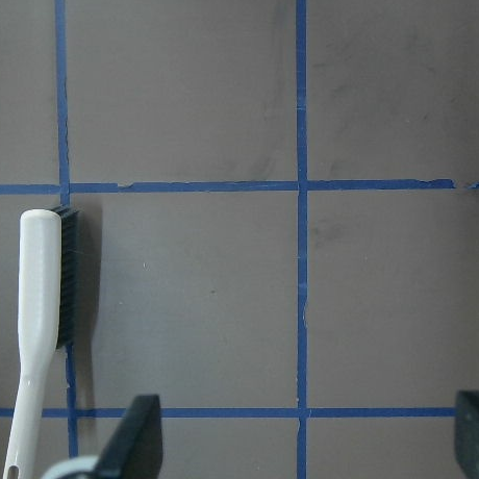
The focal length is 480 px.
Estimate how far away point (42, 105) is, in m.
0.486
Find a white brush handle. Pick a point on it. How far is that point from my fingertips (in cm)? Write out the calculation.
Where the fingertips would meet: pixel (306, 406), depth: about 16.0 cm
White brush handle: pixel (40, 224), depth: about 44.1 cm
Ahead = object depth - fingertip depth = 44.1 - 16.0 = 28.1 cm
Right of the fingertips: about -22.5 cm
Down from the fingertips: about -6.1 cm
Straight-line distance = sqrt(ahead^2 + right^2 + down^2) = sqrt(28.1^2 + (-22.5)^2 + (-6.1)^2) = 36.5 cm
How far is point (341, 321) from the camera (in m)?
0.500
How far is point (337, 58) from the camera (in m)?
0.479
